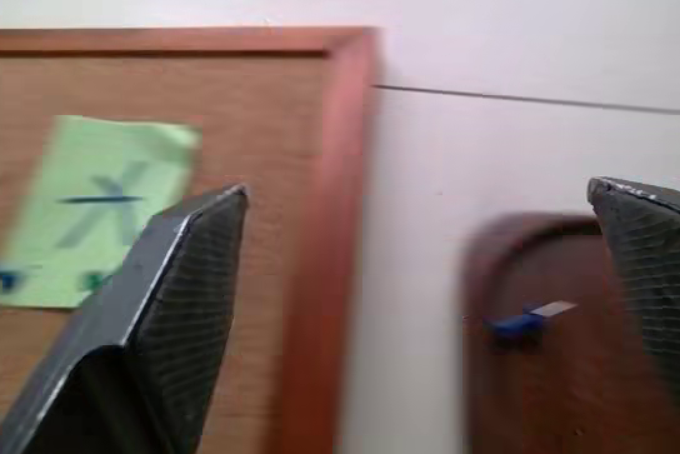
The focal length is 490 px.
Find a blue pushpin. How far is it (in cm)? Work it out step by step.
Location: (514, 328)
Opposite edges: (494, 332), (565, 311)
Apparent size = sqrt((565 - 494)^2 + (332 - 311)^2) = 74 px
Physical size: about 2.1 cm
Distance from the camera = focal length * physical size / apparent size = 490 * 2.1 / 74 = 13.9 cm
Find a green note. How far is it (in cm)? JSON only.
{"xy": [108, 174], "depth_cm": 18.6}
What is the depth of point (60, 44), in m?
0.237
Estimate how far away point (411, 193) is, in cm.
17.3
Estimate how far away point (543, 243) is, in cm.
15.4
